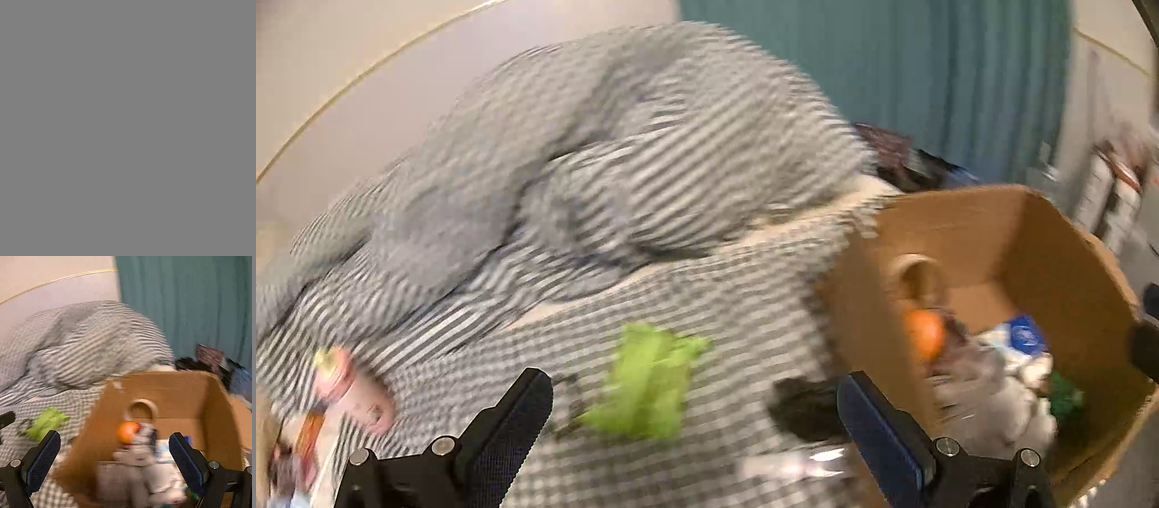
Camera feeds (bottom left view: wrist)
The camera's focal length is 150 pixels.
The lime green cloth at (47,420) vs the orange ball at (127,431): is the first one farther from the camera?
Yes.
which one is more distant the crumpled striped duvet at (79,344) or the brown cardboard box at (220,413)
That's the crumpled striped duvet.
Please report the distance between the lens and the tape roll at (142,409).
Estimated at 404 millimetres.
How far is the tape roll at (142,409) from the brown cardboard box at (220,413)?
Approximately 209 millimetres.
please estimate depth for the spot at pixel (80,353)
Roughly 506 millimetres.
